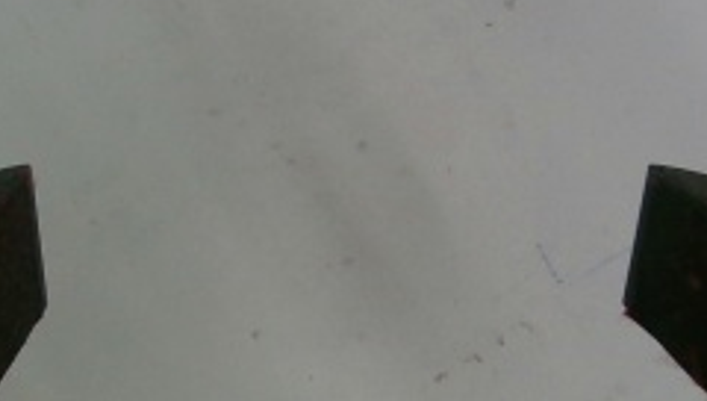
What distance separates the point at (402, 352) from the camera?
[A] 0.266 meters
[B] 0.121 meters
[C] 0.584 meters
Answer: A
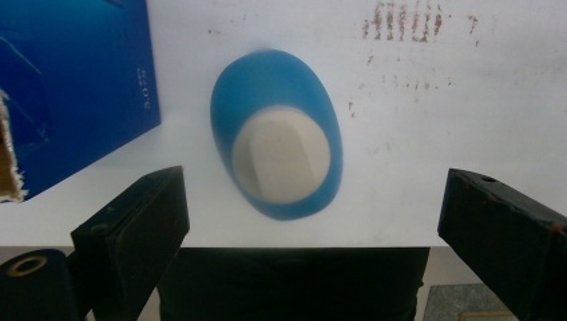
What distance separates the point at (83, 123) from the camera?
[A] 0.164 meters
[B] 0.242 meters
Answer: A
